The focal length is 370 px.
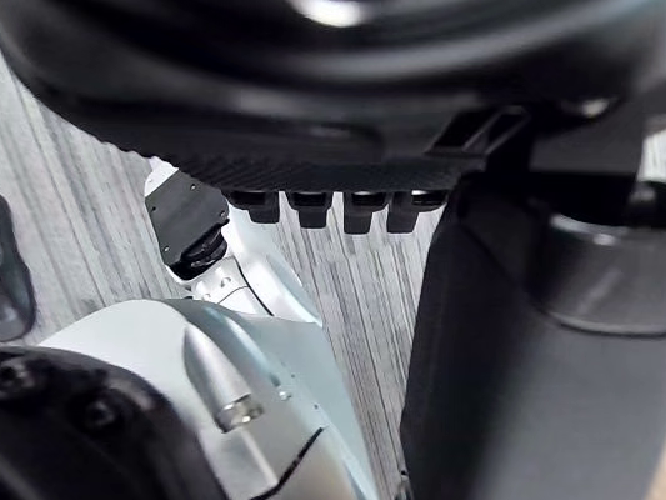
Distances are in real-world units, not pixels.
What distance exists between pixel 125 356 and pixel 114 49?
0.06m

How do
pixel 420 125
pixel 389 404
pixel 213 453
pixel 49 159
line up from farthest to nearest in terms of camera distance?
pixel 389 404, pixel 49 159, pixel 213 453, pixel 420 125

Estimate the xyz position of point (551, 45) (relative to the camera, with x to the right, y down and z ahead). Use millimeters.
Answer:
(23, -21, 40)

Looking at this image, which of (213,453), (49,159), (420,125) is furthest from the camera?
(49,159)

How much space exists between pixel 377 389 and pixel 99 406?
65.9 centimetres

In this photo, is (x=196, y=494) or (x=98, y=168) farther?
(x=98, y=168)

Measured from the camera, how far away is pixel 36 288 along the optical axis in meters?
0.50

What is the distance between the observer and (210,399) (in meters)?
0.08

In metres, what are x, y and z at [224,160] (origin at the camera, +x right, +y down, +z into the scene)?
(-0.019, -0.016, 0.067)

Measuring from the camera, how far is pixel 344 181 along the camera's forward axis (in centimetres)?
8.0

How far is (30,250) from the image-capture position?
49.4cm

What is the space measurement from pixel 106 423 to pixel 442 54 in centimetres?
7.5

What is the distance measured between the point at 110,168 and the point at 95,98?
0.54 metres

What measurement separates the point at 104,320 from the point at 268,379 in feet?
0.13

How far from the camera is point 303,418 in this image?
3.60 inches

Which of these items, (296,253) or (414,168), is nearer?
(414,168)

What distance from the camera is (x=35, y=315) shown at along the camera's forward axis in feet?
1.65

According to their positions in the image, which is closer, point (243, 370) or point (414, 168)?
point (414, 168)

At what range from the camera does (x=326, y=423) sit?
0.11 metres

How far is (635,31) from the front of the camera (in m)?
0.04

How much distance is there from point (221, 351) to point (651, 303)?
0.251 ft

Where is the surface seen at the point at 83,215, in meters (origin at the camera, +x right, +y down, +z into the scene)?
(-0.335, -0.045, 0.505)

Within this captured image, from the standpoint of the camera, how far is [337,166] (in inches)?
2.79
